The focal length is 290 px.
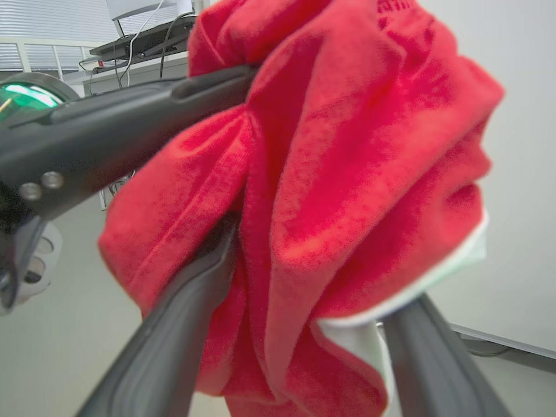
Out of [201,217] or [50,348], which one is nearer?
[201,217]

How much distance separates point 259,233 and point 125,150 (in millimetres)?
48

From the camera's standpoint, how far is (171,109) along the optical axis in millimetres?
87

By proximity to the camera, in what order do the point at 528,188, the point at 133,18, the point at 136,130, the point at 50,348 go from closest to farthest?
the point at 136,130 → the point at 528,188 → the point at 50,348 → the point at 133,18

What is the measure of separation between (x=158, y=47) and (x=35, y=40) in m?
1.514

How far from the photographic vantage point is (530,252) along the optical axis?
512mm

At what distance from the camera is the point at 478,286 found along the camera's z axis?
590 millimetres

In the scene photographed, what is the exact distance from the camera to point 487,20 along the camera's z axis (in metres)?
0.434

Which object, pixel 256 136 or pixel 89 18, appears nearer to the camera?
pixel 256 136

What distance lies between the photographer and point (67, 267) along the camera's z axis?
1.296 metres

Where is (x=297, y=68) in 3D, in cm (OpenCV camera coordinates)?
(0.5, -3.4, 6.9)

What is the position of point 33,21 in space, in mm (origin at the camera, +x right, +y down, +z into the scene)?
(-1576, -1202, 1827)

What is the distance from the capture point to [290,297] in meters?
0.069

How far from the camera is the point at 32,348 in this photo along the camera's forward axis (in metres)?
0.852

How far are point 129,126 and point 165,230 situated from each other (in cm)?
3.3

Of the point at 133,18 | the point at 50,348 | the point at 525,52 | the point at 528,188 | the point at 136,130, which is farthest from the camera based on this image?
the point at 133,18

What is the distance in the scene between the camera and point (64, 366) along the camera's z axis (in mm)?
774

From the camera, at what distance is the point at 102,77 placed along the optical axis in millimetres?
1263

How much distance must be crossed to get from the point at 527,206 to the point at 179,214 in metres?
0.643

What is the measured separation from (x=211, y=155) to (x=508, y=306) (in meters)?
0.746

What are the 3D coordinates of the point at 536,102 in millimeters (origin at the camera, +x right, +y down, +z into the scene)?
(436, -180, 433)

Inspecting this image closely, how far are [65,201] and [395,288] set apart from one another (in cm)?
9.8

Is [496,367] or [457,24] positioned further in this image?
[496,367]
